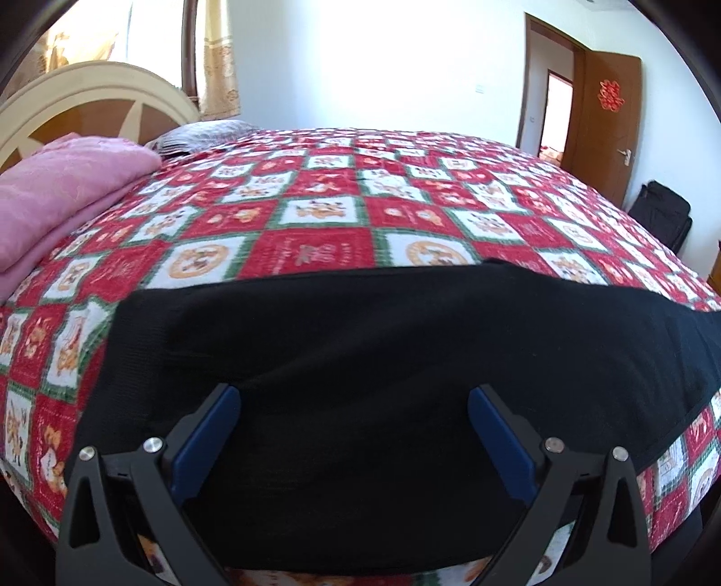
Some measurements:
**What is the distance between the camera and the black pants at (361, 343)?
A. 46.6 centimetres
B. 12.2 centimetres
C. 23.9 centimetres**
B.

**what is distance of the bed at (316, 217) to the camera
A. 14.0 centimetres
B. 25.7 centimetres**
B.

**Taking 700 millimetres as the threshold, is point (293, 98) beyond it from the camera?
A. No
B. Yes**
B.

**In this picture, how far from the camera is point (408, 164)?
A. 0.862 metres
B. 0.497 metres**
B.

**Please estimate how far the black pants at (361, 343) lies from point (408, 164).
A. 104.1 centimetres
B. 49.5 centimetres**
B.

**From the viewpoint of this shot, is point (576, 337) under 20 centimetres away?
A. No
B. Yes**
B.

